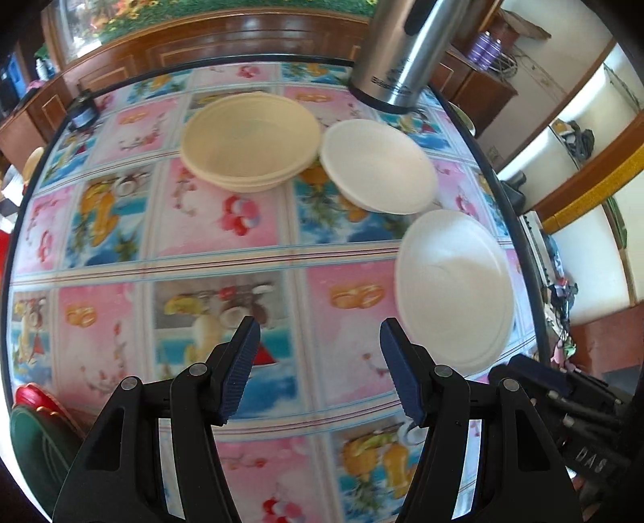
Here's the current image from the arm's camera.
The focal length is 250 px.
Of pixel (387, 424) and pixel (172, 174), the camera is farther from pixel (172, 174).
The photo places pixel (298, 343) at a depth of 0.200 metres.
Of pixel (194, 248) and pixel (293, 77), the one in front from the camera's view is pixel (194, 248).
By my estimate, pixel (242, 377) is 0.088 metres from the camera.
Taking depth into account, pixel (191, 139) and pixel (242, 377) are 0.228 metres apart.
